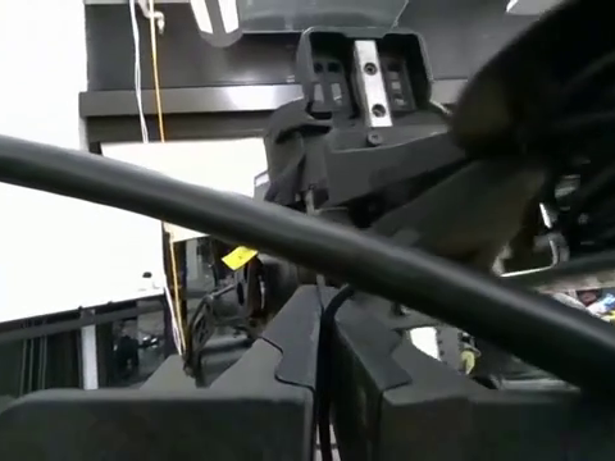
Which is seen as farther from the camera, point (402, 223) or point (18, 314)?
point (18, 314)

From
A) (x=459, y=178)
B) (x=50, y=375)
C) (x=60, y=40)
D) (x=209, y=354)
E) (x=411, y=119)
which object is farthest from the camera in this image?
(x=60, y=40)

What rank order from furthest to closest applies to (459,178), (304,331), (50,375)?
(50,375)
(459,178)
(304,331)

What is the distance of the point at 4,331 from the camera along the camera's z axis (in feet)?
7.07

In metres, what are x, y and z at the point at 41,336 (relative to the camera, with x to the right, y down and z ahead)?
(-1.612, 0.641, 2.390)

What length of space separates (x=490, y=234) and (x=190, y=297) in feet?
10.46

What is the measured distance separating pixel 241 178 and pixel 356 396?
327.5cm

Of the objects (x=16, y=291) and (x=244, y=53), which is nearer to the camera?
(x=16, y=291)

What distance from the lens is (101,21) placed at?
3116mm

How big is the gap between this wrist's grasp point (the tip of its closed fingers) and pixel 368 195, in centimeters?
5.1

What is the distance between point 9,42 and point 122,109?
2.658 ft

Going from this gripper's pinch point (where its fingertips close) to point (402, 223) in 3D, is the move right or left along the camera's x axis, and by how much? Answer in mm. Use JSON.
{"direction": "right", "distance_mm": 26}

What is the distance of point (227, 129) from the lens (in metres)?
3.25

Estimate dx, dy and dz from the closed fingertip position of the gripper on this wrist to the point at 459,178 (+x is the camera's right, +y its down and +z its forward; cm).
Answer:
(3.8, -3.3, 0.6)

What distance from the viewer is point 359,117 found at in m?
0.19

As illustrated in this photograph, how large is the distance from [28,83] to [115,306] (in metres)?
1.65

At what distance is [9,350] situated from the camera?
7.271 ft

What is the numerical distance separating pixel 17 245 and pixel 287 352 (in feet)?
8.89

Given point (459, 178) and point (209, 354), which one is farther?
point (209, 354)

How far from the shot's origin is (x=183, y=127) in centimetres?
322.9

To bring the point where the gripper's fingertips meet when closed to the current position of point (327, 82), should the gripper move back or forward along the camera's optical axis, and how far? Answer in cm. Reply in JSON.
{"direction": "forward", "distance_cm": 8.8}

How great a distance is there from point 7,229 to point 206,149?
1521 mm

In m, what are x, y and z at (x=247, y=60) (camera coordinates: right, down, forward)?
(-0.469, -1.325, 3.206)

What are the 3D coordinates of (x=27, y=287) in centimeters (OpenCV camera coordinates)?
(-161.5, 32.9, 227.0)

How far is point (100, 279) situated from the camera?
8.764ft

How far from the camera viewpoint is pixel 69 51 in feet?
10.00

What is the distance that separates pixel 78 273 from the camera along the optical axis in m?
2.55
